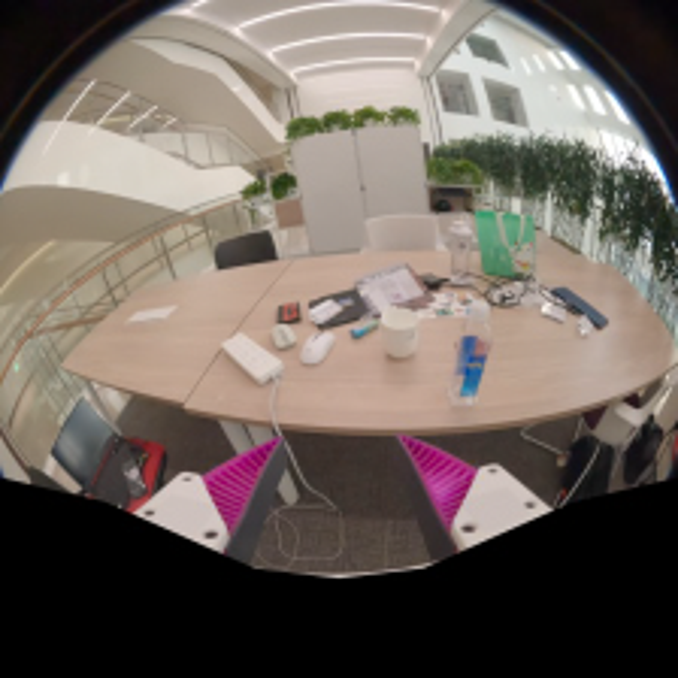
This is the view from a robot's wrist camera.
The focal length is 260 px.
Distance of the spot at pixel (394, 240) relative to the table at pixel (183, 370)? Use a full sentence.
The Euclidean distance from the table at pixel (183, 370) to the spot at pixel (394, 240) measures 113 centimeters.
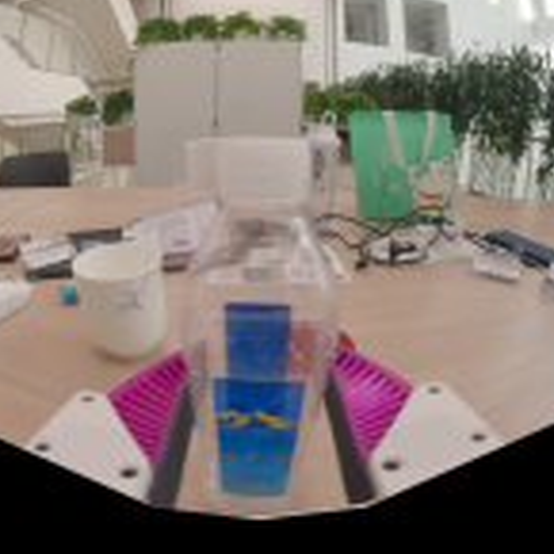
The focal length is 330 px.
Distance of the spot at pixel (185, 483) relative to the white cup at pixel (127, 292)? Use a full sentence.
The Euclidean distance from the white cup at pixel (127, 292) to the spot at pixel (185, 483) measures 16 centimeters.
